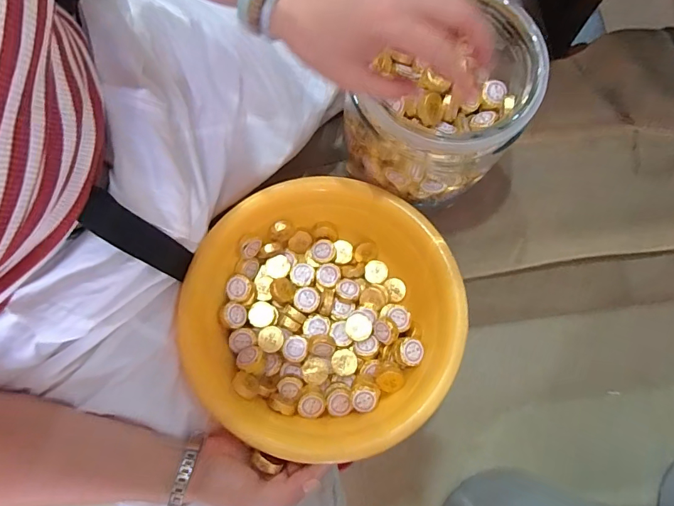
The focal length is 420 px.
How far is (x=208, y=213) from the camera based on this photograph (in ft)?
1.52

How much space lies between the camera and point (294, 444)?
1.313 feet

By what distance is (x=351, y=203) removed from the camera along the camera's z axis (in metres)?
0.49

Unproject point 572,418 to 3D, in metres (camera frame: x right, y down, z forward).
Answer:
(0.519, 0.365, 0.937)

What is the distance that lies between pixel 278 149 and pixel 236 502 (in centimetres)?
36.2

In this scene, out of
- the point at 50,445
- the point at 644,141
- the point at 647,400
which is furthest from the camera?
the point at 647,400

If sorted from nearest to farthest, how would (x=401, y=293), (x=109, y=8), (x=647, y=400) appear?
(x=109, y=8)
(x=401, y=293)
(x=647, y=400)

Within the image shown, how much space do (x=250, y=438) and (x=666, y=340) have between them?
105.5cm

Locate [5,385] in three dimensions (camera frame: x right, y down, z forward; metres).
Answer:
(-0.285, 0.113, 0.364)

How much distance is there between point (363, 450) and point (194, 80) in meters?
0.40

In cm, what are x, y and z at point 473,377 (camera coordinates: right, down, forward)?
(30.5, 27.9, 94.8)

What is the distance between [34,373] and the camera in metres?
0.37

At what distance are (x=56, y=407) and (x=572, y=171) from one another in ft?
2.16

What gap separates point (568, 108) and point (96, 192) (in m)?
0.60

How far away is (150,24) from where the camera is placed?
1.428 ft

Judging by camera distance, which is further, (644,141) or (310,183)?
(644,141)

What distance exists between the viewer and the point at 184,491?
35.8 cm

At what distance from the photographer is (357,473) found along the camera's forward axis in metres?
0.94

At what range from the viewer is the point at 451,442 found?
3.007 feet

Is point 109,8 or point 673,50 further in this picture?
point 673,50

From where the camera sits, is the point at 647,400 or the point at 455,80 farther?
the point at 647,400

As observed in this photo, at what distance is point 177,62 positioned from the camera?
0.44 m

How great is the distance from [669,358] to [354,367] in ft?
3.01
